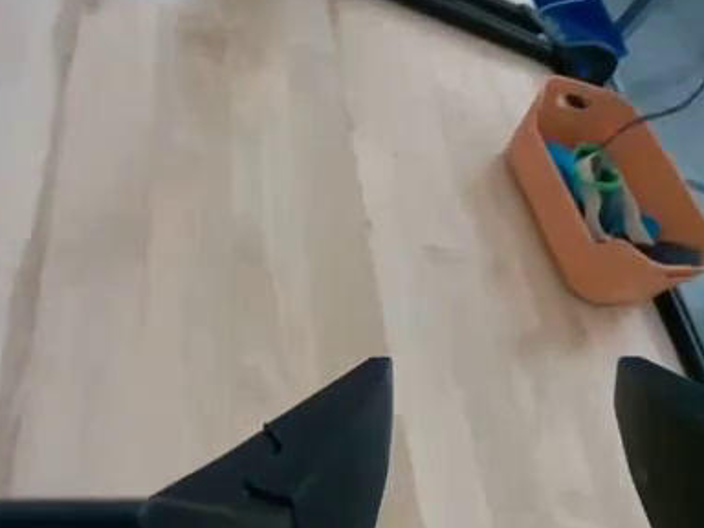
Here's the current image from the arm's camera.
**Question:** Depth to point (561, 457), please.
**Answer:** About 378 mm from the camera.

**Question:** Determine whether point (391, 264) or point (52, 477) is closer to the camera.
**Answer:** Point (52, 477), I think.

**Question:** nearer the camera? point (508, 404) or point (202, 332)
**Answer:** That's point (202, 332).

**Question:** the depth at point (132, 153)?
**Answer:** Looks like 369 mm.

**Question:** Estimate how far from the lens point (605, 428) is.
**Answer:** It's about 411 mm away.

